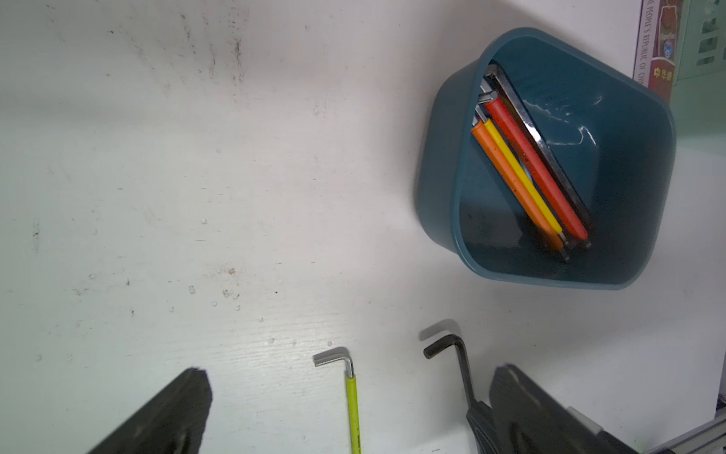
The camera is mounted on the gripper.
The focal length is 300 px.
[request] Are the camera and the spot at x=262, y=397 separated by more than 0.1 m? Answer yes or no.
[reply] Yes.
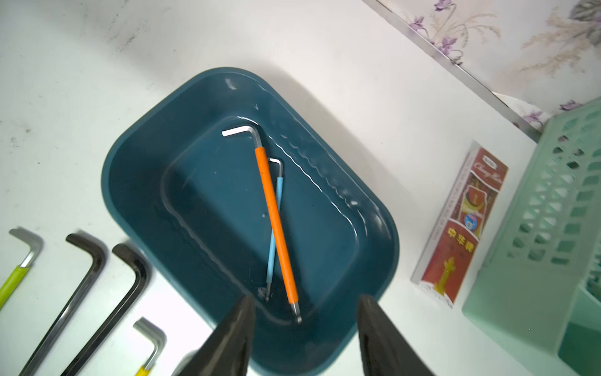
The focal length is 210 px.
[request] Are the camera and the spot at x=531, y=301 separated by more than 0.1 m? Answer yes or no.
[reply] Yes.
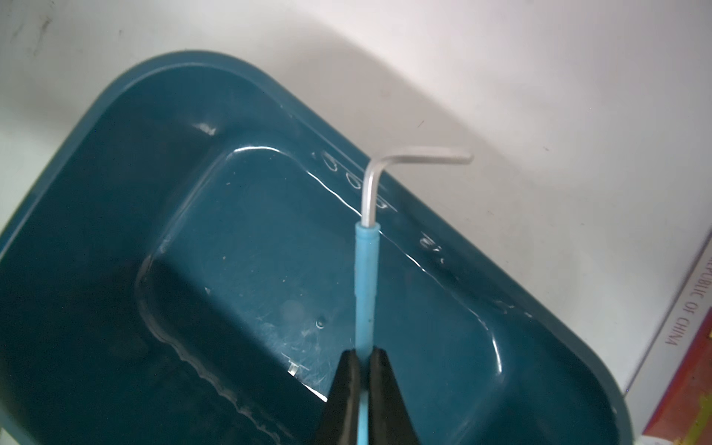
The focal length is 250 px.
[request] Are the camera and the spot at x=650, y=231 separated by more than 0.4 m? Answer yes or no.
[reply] No.
